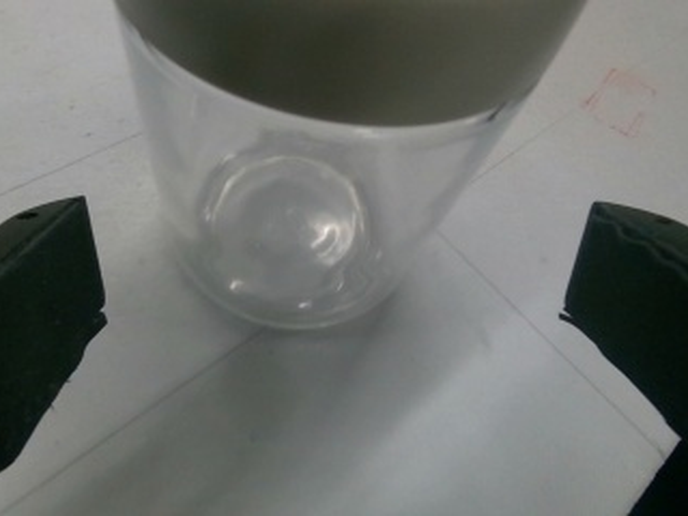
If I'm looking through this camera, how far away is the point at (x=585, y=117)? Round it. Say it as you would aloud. Twenty-three centimetres
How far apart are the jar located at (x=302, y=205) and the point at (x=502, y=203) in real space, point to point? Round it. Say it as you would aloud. Eight centimetres
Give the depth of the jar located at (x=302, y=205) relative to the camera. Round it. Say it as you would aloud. Seventeen centimetres
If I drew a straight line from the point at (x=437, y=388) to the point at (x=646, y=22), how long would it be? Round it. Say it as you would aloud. Twenty-six centimetres
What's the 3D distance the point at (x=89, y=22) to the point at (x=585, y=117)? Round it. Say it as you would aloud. Twenty-three centimetres
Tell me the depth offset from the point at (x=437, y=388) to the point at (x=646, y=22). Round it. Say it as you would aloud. Thirteen centimetres
